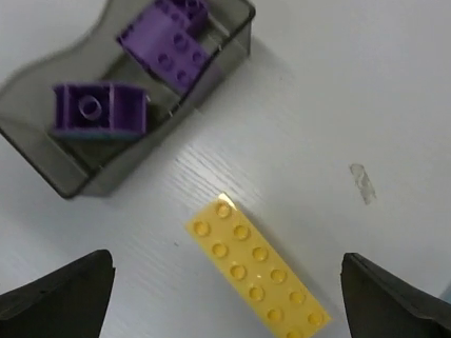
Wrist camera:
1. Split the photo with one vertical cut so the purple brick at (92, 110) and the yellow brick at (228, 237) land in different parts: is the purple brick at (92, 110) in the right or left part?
Left.
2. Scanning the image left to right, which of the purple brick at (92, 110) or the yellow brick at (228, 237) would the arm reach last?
The yellow brick.
